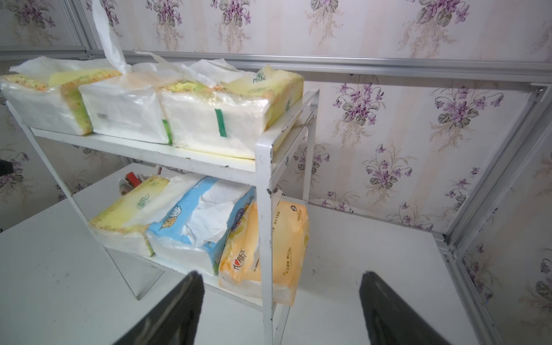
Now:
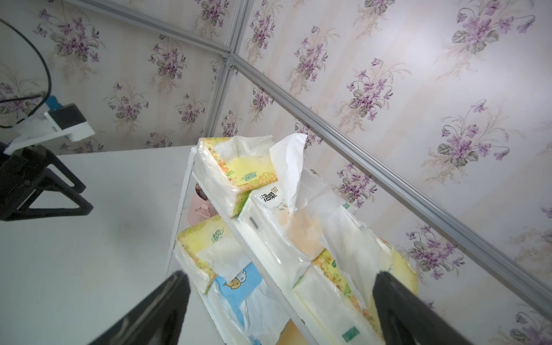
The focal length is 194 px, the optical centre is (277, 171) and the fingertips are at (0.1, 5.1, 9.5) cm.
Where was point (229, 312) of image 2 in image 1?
[171, 243]
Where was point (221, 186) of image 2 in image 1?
[40, 101]
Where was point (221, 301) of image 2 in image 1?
[161, 241]
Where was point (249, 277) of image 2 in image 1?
[184, 208]
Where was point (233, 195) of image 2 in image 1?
[59, 101]
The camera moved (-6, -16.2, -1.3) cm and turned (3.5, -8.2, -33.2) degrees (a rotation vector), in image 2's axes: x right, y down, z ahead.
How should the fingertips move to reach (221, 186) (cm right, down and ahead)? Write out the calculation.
Match in image 1: (40, 101)
Lens distortion: small
With the camera's turn undone = (40, 101) rotated by (-3.5, 8.2, 33.2) degrees = (163, 29)
Shift in y = 29 - 186 = -157 px
Pixels from centre = 29 - 171 = -142 px
Depth = (focal length * move down - pixels from centre * move ahead) / shift = (194 * (-16.2) - (-142) * (-1.3)) / (-157) = (-3142.8 - 184.6) / (-157) = -3327.4 / (-157) = 21.2 cm
Right of the camera = (x - centre x) * depth / focal length = (221 - 277) * 21.2 / 194 = -6.1 cm
Down from the camera = (y - centre y) * depth / focal length = (186 - 171) * 21.2 / 194 = 1.6 cm
From the fingertips = (right, down, depth) - fingertips = (-6.1, 1.6, 21.2) - (0.1, 5.1, 9.5) = (-6.2, -3.5, 11.7) cm
Between the fingers? no
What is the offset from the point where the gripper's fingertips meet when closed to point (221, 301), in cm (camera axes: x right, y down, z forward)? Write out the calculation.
Match in image 1: (161, 241)
Lens distortion: small
With the camera's turn undone = (161, 241) rotated by (-3.5, 8.2, 33.2) degrees = (173, 185)
Shift in y = 185 - 301 = -116 px
Pixels from centre = 185 - 171 = 14 px
Depth = (focal length * move down - pixels from centre * move ahead) / shift = (194 * (-16.2) - 14 * (-1.3)) / (-116) = (-3142.8 - (-18.2)) / (-116) = -3124.6 / (-116) = 26.9 cm
Right of the camera ≈ -7.9 cm
Down from the camera ≈ 16.9 cm
From the fingertips = (right, down, depth) - fingertips = (-7.9, 16.9, 26.9) - (0.1, 5.1, 9.5) = (-8.0, 11.8, 17.4) cm
Between the fingers? no
